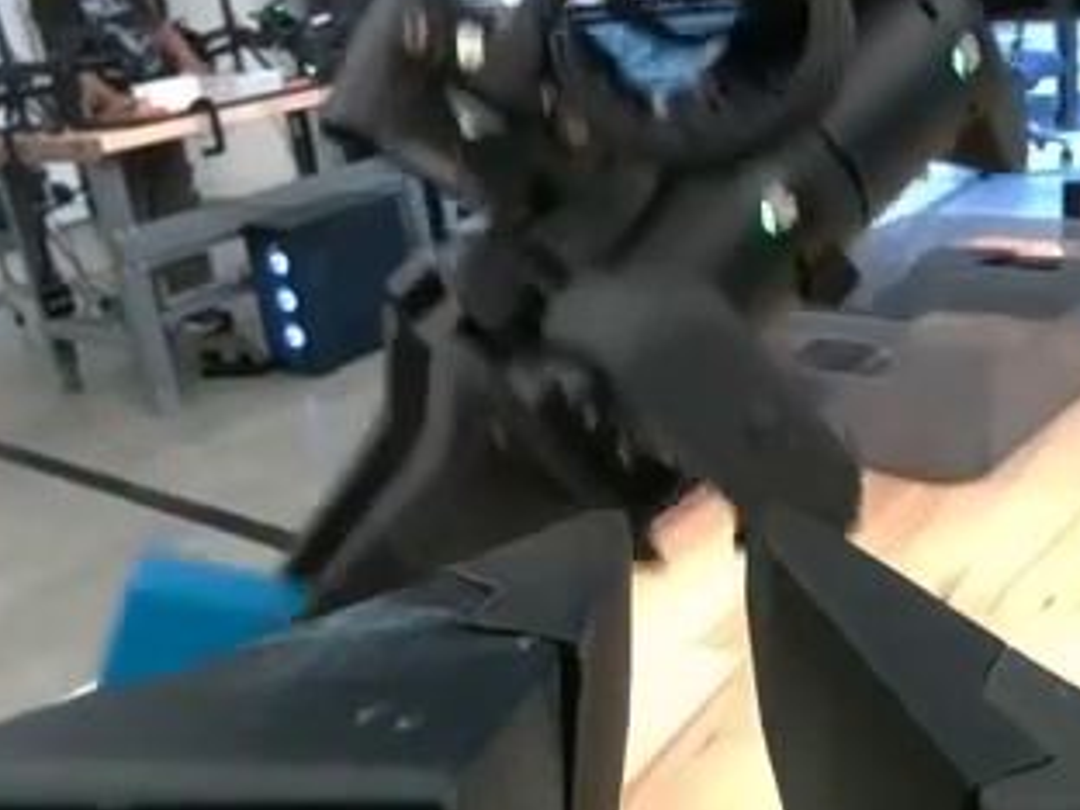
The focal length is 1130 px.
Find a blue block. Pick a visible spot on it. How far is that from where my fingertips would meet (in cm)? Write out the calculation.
Where the fingertips would meet: at (683, 561), depth ≈ 11.0 cm
Blue block: at (202, 607), depth ≈ 23.5 cm
Forward = object depth - fingertip depth = 23.5 - 11.0 = 12.5 cm
Right of the fingertips ≈ -8.9 cm
Down from the fingertips ≈ 3.2 cm
Straight-line distance = √(forward² + right² + down²) = √(12.5² + (-8.9)² + 3.2²) = 15.7 cm
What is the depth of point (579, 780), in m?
0.068
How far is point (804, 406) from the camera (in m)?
0.183
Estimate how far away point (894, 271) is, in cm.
71.9
